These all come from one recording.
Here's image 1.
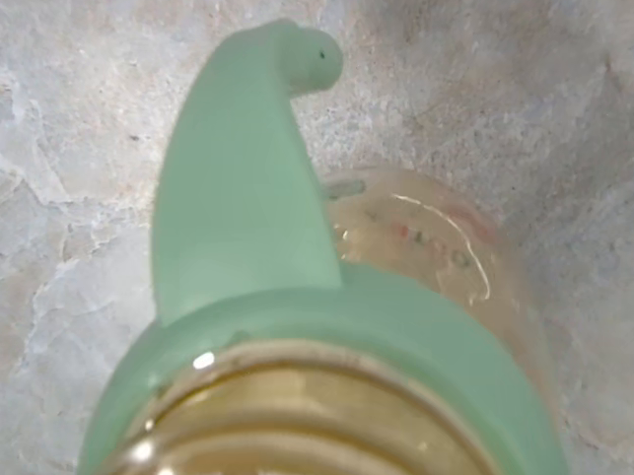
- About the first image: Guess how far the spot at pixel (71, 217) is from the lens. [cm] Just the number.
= 18.9
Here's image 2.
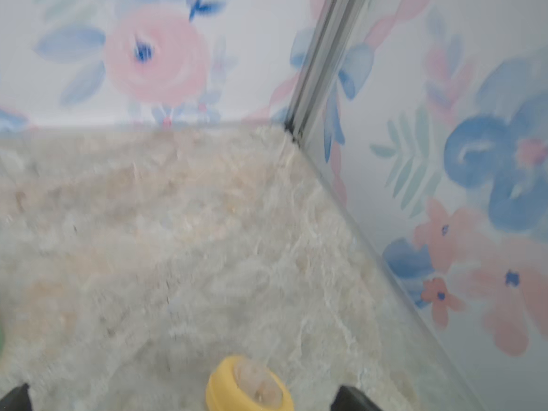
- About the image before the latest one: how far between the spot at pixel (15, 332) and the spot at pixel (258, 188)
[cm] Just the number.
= 14.3
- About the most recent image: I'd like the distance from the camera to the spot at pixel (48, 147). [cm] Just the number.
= 33.2
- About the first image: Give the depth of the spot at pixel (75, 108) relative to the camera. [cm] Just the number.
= 18.2
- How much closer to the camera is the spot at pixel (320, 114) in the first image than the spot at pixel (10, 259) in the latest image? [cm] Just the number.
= 6.3
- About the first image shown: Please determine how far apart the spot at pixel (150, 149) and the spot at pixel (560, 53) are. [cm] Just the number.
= 10.8
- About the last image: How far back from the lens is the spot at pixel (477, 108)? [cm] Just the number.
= 33.1
